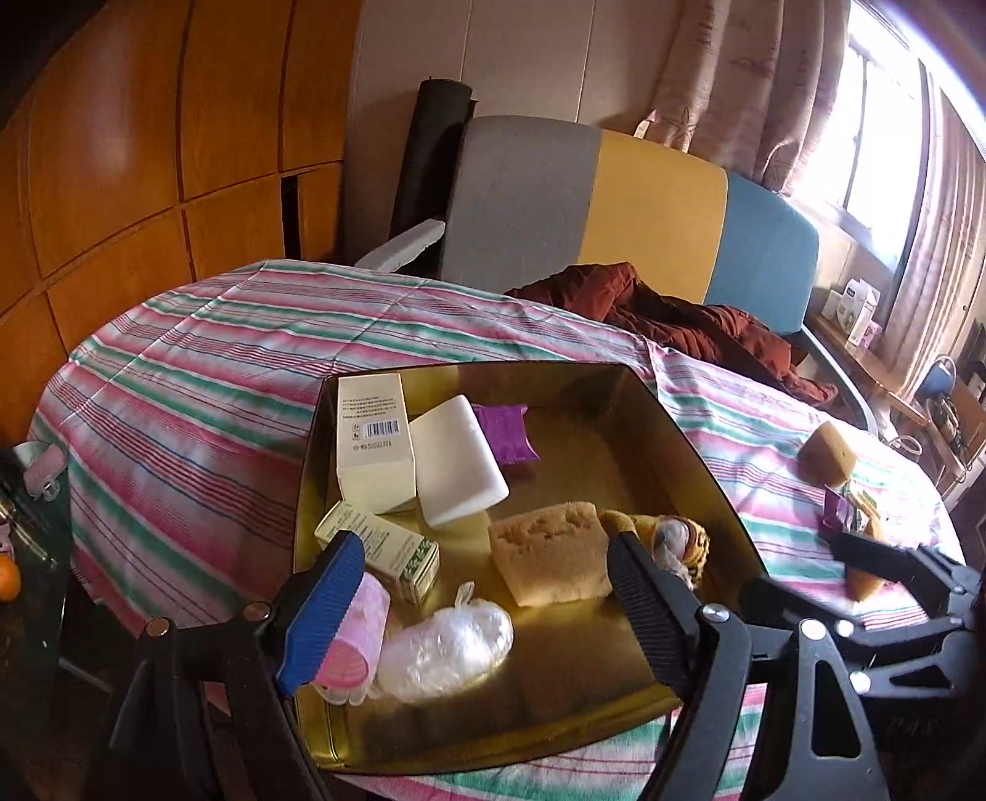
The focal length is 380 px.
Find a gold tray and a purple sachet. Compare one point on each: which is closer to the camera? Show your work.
Gold tray: at (573, 683), depth: about 18.3 cm
Purple sachet: at (501, 424), depth: about 29.5 cm
Comparison: 18.3 < 29.5
Answer: gold tray
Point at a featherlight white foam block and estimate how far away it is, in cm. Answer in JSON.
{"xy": [460, 479], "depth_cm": 24.9}
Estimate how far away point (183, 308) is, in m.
0.471
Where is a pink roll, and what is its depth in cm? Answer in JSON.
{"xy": [350, 660], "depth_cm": 12.7}
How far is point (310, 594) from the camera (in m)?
0.080
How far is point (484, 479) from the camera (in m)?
0.243
